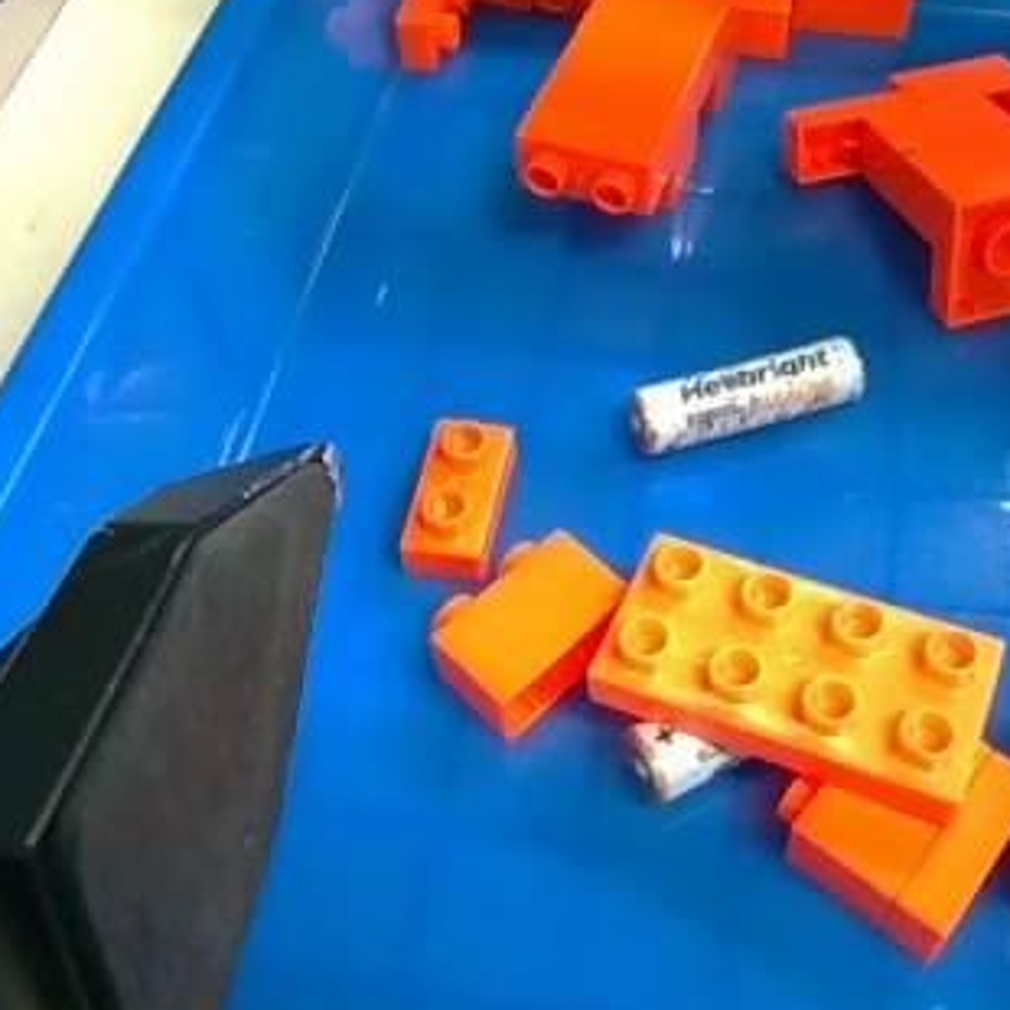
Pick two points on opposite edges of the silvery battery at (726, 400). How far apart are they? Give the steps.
Actual span ≈ 4.6 cm
Endpoints: (632, 425), (863, 365)
Span in pixels = √((863 - 632)² + (425 - 365)²) = 239 px
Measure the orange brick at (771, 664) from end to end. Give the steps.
Actual span ≈ 5.6 cm
Endpoints: (619, 614), (978, 734)
Span in pixels = √((978 - 619)² + (734 - 614)²) = 379 px
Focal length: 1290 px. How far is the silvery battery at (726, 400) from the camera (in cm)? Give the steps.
Depth = focal length · actual span / span in pixels = 1290 · 4.6 / 239 = 24.8 cm
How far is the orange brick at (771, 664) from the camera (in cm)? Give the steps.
Depth = focal length · actual span / span in pixels = 1290 · 5.6 / 379 = 19.1 cm
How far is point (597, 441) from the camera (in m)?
0.245
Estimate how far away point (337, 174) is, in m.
0.280
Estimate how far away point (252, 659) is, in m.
0.081
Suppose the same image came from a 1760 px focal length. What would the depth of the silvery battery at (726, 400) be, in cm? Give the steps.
Depth = focal length · actual span / span in pixels = 1760 · 4.6 / 239 = 33.9 cm
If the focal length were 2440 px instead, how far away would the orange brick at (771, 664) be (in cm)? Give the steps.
Depth = focal length · actual span / span in pixels = 2440 · 5.6 / 379 = 36.1 cm
